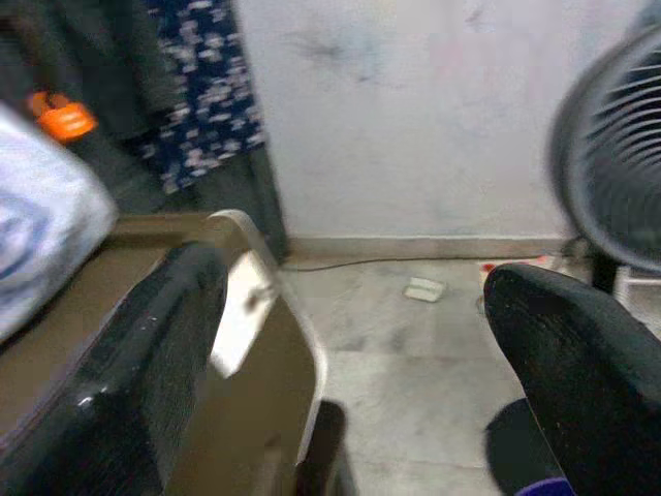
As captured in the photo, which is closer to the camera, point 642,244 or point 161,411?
point 161,411

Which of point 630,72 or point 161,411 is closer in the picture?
point 161,411

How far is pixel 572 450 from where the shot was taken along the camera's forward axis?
7.2 centimetres

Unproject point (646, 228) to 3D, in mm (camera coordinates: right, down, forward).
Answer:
(326, -20, 436)

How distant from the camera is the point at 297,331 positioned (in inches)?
15.89

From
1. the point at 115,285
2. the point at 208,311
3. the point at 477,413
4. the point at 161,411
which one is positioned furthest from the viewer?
the point at 477,413

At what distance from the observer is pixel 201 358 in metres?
0.087

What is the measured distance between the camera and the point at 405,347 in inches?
43.02

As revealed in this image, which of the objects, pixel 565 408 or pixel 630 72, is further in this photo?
pixel 630 72

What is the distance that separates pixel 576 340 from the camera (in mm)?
69

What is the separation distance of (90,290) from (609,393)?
341mm

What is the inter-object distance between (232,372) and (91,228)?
6.74 inches

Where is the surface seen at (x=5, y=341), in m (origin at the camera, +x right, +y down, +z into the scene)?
(-0.225, 0.064, 0.286)

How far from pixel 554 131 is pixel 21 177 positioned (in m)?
0.492

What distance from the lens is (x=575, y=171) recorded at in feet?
1.389

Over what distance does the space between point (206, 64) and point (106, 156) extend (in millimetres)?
338

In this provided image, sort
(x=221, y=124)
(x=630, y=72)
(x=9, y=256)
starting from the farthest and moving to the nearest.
(x=221, y=124) > (x=630, y=72) > (x=9, y=256)

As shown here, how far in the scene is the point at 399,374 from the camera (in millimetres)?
1024

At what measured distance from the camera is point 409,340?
1.111 m

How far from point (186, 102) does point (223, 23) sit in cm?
25.0

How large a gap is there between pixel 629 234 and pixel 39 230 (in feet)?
1.763

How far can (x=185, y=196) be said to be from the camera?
976 millimetres

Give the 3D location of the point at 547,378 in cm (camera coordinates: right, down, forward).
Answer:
(4.0, 2.5, 7.8)
